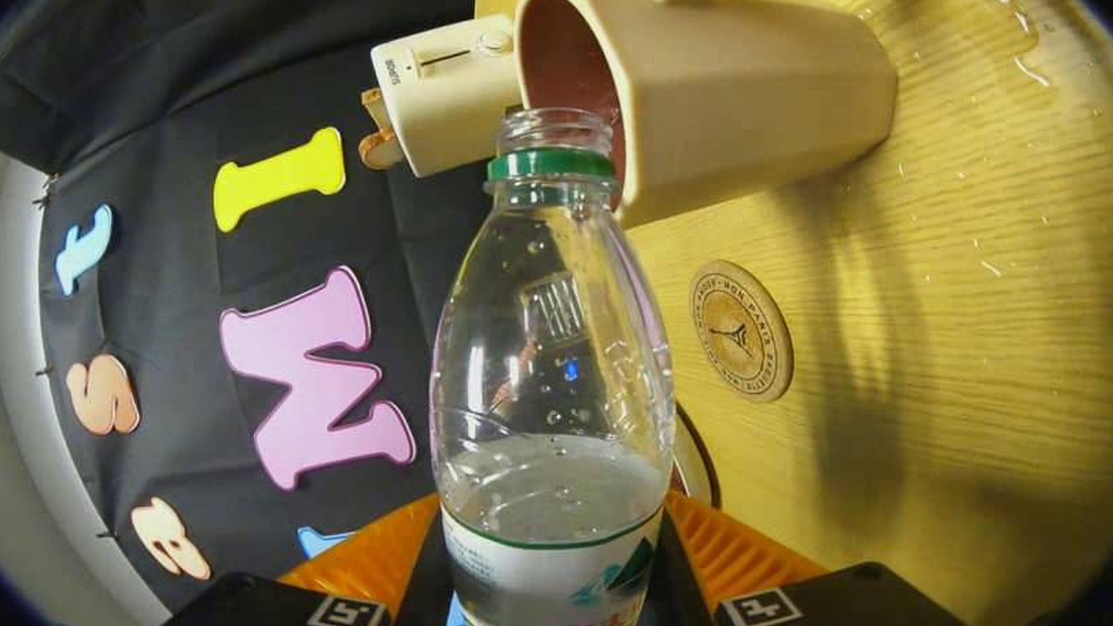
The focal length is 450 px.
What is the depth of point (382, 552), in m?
0.096
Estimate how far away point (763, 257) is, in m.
0.249
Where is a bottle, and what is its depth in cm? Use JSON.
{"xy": [553, 364], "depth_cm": 9.4}
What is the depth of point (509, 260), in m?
0.098
